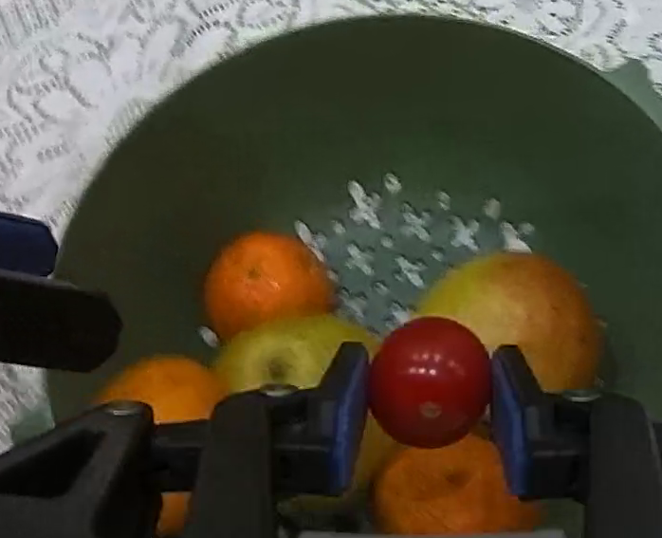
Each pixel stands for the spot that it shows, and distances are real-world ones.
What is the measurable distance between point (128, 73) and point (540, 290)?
0.256 m

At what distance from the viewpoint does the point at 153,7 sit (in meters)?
0.389

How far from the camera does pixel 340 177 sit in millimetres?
288

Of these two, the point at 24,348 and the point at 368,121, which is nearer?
the point at 24,348

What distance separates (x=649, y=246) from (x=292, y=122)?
0.448 ft

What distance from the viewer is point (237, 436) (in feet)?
0.303

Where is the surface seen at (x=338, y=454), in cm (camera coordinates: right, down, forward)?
(0.1, 2.7, 10.3)

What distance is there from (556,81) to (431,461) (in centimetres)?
13.0

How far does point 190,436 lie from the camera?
0.329 ft

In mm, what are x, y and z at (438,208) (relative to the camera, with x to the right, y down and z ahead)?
(44, -25, 289)

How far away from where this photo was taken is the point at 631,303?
21.9 cm

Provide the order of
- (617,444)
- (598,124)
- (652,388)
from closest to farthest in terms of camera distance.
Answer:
1. (617,444)
2. (652,388)
3. (598,124)

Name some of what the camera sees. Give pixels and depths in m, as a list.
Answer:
- green strainer bowl (405, 105): 0.263 m
- small red tomato (431, 382): 0.139 m

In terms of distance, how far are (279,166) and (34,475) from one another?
0.668 feet

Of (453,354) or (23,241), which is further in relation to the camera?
(23,241)

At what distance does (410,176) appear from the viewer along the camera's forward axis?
0.941 ft

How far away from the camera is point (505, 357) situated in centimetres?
13.8

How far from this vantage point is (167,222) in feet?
0.823
